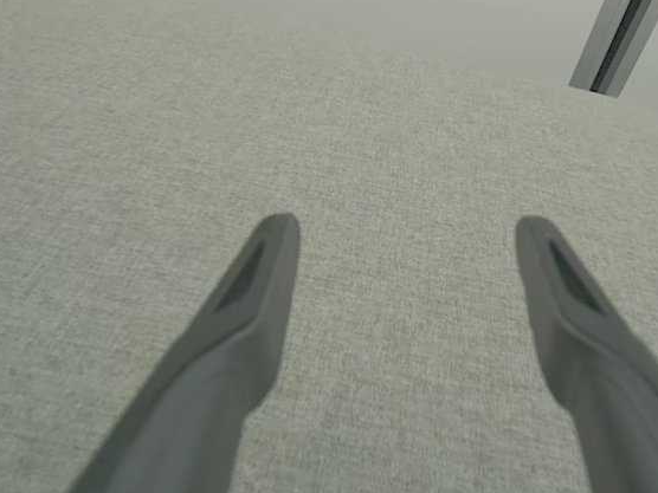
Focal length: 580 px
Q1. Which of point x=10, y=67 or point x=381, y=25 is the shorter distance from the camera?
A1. point x=10, y=67

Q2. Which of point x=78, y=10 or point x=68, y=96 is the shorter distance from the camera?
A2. point x=68, y=96

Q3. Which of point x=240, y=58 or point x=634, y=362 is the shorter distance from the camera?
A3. point x=634, y=362

